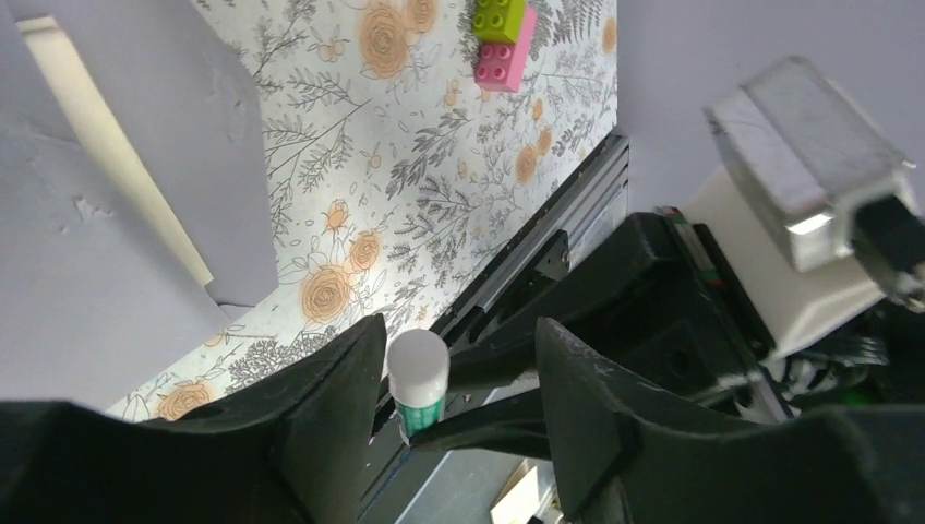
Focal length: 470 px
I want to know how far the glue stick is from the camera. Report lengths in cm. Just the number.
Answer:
15.4
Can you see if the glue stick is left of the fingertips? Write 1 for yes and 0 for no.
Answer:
1
